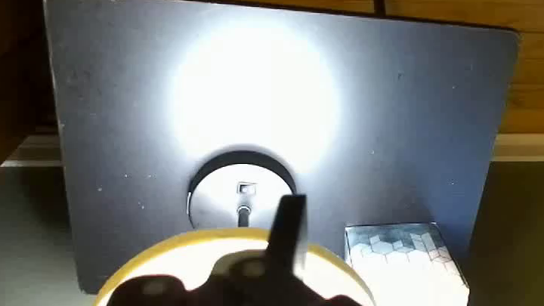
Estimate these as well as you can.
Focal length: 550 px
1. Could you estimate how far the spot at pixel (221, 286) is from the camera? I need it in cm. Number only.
11.8
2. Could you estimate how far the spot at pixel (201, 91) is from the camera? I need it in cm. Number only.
60.0
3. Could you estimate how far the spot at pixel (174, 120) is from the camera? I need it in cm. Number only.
61.6
